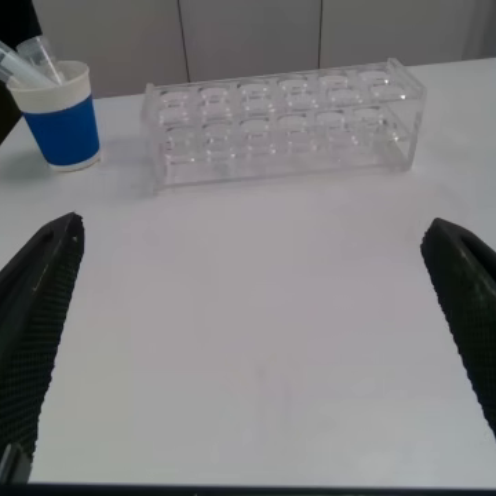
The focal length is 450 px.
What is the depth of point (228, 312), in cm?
29.9
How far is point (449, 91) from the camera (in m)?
0.520
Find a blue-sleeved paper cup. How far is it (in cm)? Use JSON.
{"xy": [55, 108], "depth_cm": 41.5}
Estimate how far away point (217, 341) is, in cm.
28.3
